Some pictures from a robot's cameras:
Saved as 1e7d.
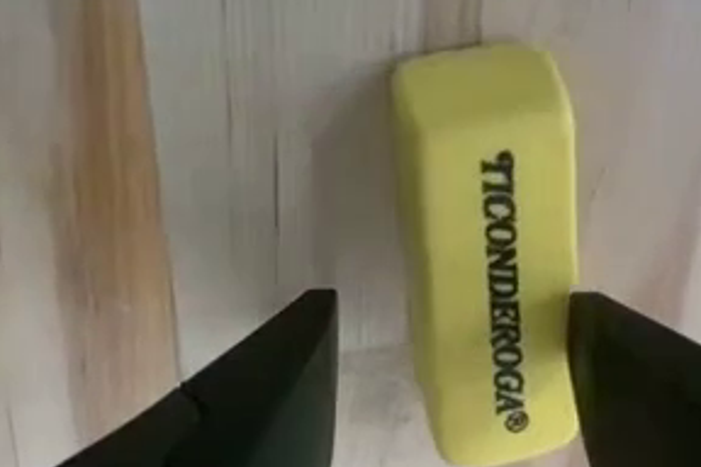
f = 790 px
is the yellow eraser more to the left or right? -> right
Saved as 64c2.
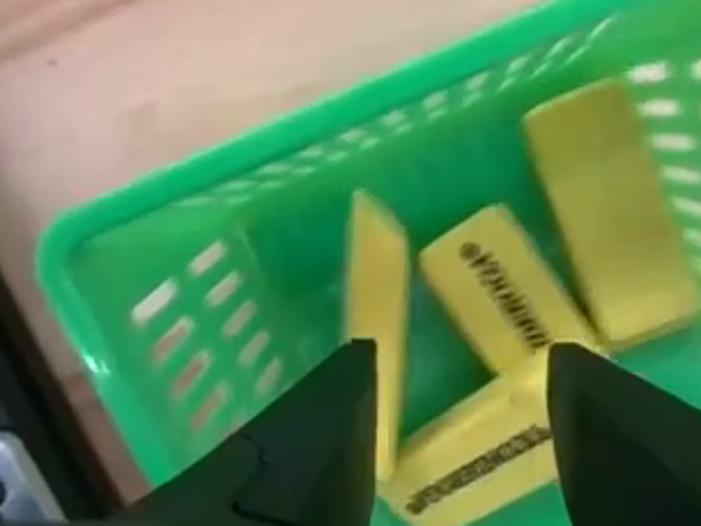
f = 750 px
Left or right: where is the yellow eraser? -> right
